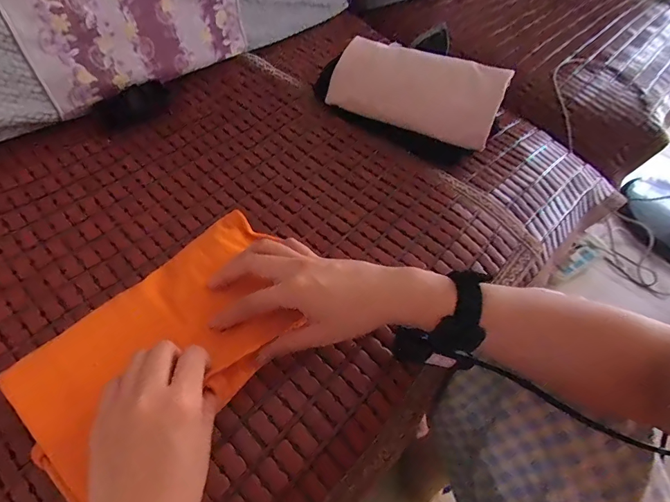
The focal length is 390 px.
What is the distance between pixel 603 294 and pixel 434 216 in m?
0.92

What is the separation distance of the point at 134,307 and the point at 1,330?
13.1 cm

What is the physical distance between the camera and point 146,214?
0.45m

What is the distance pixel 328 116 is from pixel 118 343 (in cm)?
44.0

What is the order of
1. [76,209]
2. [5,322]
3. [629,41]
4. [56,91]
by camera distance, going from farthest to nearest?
[629,41] → [56,91] → [76,209] → [5,322]

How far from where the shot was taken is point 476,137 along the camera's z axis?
0.55m

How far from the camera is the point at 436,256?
0.47 m

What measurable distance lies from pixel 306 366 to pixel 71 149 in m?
0.43

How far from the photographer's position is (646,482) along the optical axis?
0.34 metres

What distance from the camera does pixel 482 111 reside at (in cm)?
54.6

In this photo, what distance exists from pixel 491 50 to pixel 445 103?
1.715 ft

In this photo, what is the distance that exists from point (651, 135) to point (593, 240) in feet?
1.14

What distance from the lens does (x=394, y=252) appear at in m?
0.47

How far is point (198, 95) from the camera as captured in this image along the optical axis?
602mm

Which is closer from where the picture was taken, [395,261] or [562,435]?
[562,435]

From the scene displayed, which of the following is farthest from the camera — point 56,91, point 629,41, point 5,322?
point 629,41

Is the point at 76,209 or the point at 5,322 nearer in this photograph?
the point at 5,322

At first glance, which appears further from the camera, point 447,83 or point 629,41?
point 629,41

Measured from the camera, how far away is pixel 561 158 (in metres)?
0.69

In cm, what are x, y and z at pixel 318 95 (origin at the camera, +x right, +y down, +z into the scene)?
(-3.0, -25.0, 62.8)

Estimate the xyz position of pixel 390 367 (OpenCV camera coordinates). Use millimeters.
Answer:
(54, 116, 398)

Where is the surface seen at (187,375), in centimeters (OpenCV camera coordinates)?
(-10.1, 8.5, 25.9)

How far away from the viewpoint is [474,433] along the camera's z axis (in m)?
0.44
